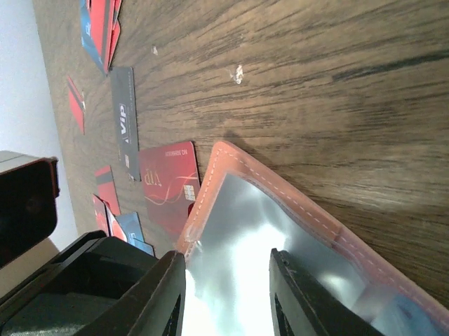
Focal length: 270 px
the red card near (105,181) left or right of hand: Left.
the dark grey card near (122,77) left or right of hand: Left.
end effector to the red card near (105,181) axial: 20.3 cm.
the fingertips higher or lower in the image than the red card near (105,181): Lower.
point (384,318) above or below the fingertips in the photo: Below.
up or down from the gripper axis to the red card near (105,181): Down.
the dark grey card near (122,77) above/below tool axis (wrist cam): 4.7 cm up.
